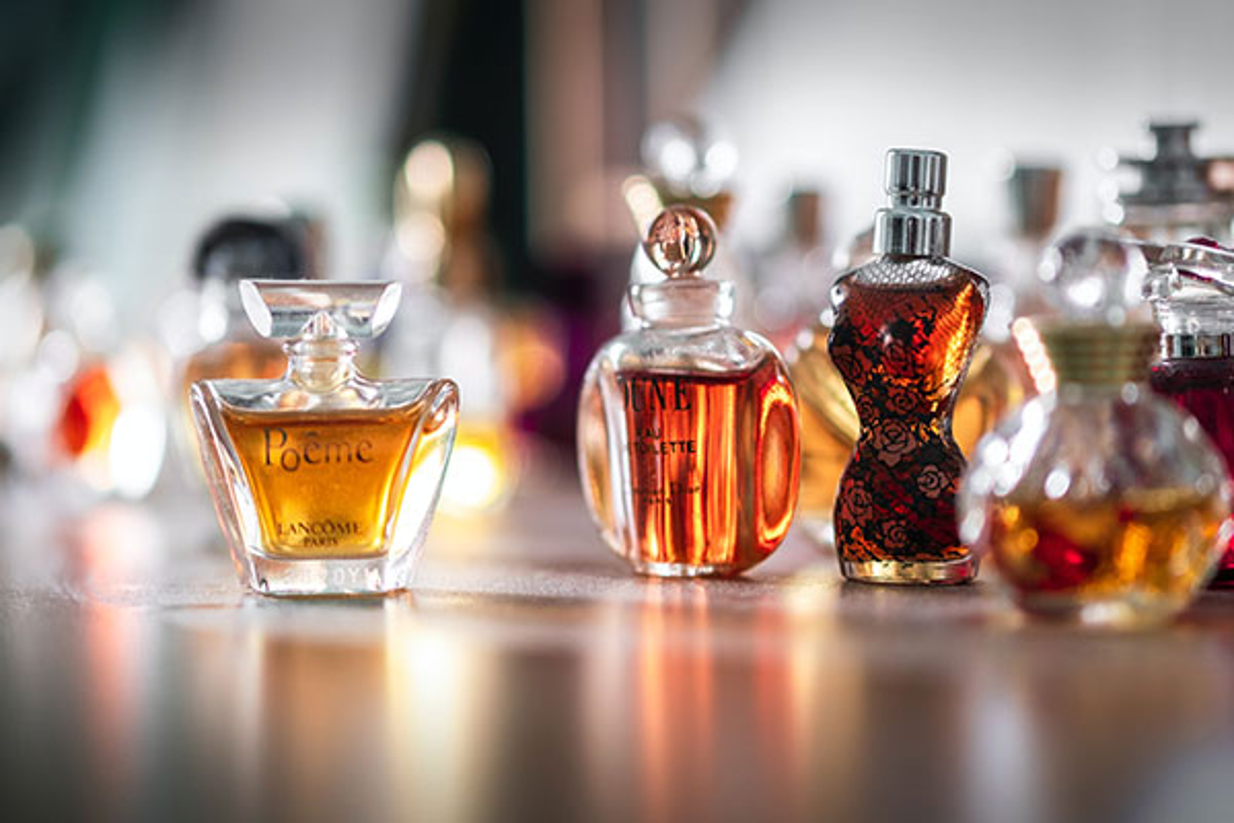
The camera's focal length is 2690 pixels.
Operator: In the real world, how long is the corset-shaped bottle near [903, 383] (inches)? Leave out the unit.
Robot: 2.7
Operator: What's the overall length of the round glass bottle near [690, 420] (inches)? Leave out the unit.
Robot: 2.4
Operator: Jaw opening for the silver spray cap near [914, 206] (inches)? Leave out the unit.
Robot: 0.4
Operator: I need the width of the round glass bottle near [690, 420]. In inches, please. Leave out the unit.
Robot: 1.4
Operator: Figure out the length of the gold bottle cap near [1097, 350]. In inches, please. Leave out the unit.
Robot: 0.7
